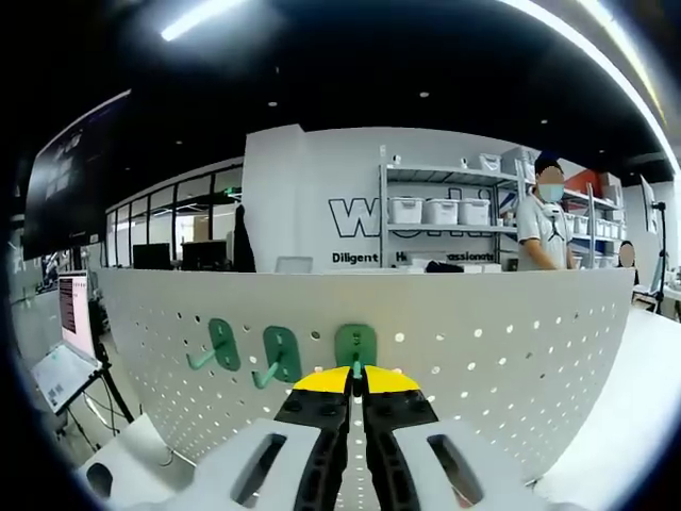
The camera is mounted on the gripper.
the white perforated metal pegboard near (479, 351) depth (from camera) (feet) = 0.4
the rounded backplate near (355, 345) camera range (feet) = 0.4
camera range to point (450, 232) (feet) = 8.5
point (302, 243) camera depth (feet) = 8.7
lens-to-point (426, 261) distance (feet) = 7.8
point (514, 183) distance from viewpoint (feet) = 6.9
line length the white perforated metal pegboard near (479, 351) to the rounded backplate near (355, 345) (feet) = 0.3
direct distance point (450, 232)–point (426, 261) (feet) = 1.9
